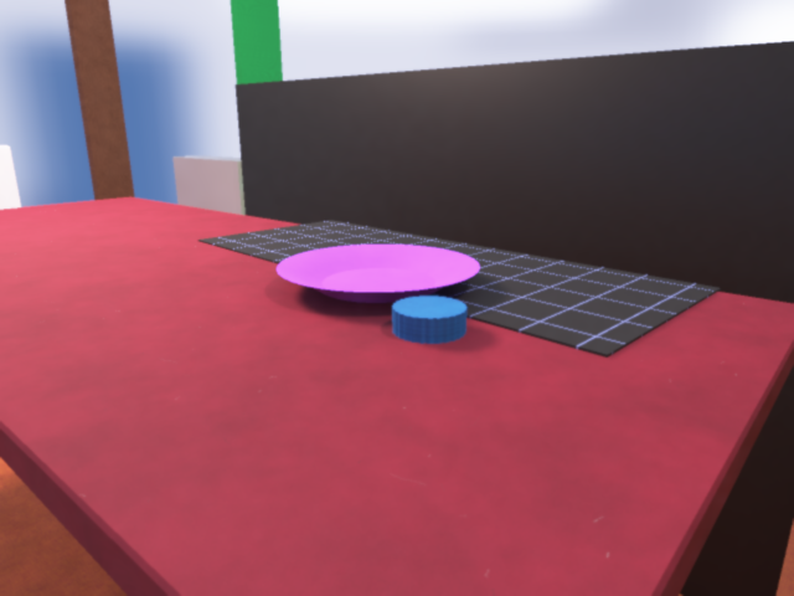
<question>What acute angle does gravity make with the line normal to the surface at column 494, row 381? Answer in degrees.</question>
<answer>0</answer>
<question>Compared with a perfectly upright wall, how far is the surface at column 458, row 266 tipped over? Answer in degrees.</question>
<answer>65</answer>
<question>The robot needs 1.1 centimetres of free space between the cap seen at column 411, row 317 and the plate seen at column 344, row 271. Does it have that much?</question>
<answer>no</answer>
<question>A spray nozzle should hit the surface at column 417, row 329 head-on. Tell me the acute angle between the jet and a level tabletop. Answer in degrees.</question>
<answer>0</answer>
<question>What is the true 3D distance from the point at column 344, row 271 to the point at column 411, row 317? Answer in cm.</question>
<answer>20.3</answer>
